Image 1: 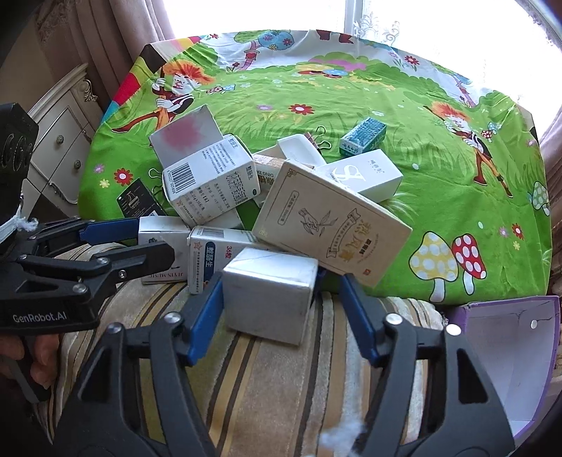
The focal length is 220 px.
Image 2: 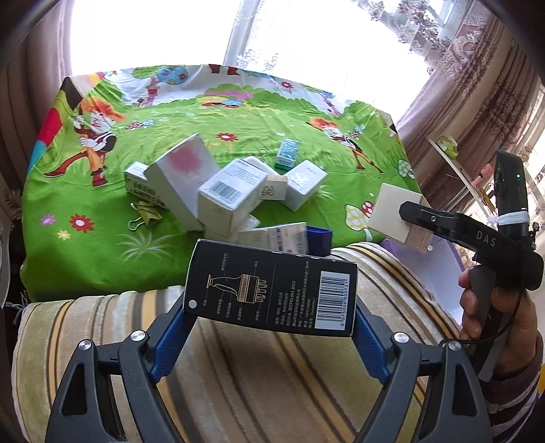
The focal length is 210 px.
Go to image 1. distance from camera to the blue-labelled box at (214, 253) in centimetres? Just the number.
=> 13.1
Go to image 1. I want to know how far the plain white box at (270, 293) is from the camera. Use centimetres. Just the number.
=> 10.0
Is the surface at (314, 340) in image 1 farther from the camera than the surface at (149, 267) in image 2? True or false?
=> False.
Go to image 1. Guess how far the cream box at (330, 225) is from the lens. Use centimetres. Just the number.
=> 13.0
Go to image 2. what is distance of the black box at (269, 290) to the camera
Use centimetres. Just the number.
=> 9.3
